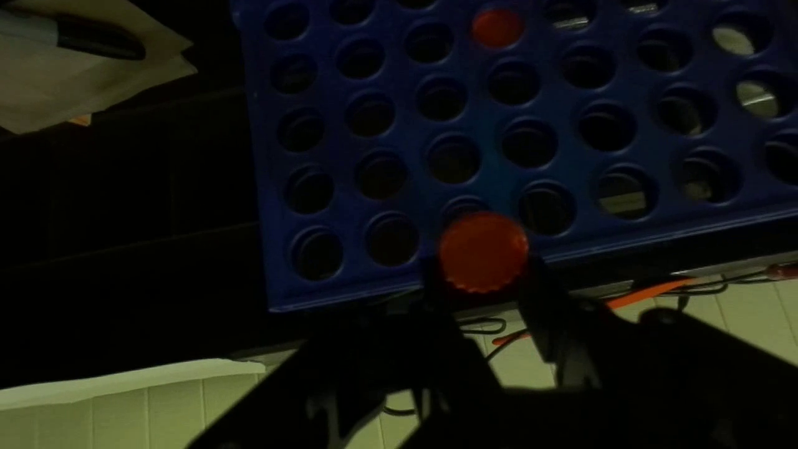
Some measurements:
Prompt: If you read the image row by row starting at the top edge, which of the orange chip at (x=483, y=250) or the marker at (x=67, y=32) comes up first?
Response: the marker

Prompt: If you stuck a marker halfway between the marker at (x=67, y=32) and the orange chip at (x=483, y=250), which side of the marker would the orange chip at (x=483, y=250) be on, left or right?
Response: right

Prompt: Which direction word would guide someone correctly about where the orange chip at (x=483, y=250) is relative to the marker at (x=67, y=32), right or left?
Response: right

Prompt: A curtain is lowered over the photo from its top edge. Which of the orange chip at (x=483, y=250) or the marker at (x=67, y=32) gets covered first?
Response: the marker

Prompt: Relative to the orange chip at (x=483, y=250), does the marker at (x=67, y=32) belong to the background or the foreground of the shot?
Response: the background

